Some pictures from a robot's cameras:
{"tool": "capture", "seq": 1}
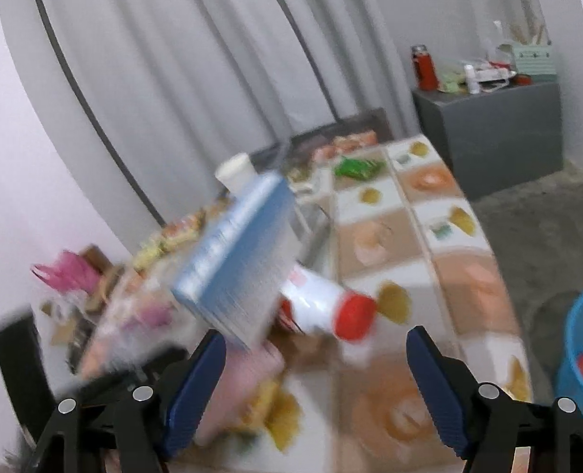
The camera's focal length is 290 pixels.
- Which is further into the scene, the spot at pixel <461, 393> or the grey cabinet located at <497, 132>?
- the grey cabinet located at <497, 132>
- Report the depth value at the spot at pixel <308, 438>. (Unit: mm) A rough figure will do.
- 185 millimetres
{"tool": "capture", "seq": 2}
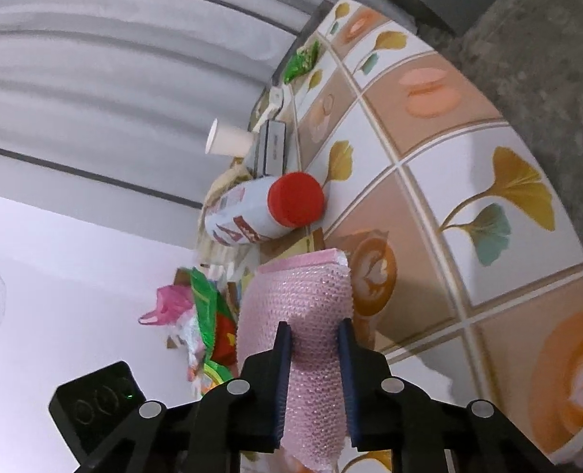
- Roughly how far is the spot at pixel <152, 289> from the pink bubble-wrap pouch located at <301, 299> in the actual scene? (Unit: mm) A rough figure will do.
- 1723 millimetres
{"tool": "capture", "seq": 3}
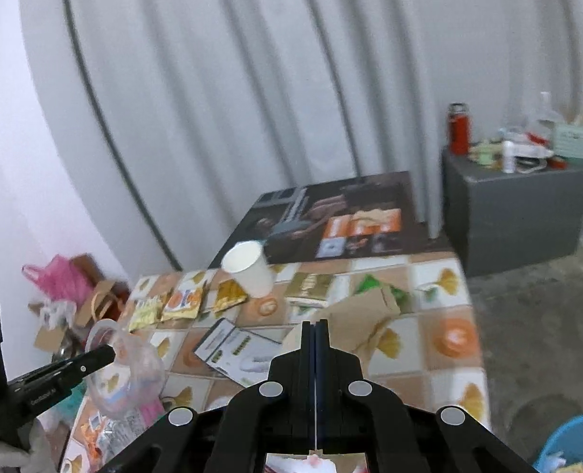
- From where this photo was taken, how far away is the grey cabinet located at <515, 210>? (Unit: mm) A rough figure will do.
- 755 millimetres
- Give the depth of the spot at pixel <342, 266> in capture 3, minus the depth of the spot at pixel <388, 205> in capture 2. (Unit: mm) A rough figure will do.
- 353 millimetres
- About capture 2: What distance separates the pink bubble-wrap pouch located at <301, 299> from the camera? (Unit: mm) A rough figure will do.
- 125 millimetres
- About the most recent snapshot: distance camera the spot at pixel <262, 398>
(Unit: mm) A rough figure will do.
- 71 millimetres
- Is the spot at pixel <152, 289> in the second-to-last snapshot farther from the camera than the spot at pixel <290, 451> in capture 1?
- yes
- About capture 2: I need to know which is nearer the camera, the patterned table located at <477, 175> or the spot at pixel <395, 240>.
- the patterned table located at <477, 175>
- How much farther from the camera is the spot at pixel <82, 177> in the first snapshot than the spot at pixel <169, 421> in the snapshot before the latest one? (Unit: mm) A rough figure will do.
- 1019 millimetres
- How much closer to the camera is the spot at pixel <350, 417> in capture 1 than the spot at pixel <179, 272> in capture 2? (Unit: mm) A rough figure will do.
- 1292 millimetres
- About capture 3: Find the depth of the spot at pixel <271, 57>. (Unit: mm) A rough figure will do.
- 909 millimetres
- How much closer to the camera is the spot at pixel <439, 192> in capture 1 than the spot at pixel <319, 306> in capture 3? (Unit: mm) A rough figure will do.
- 113 millimetres
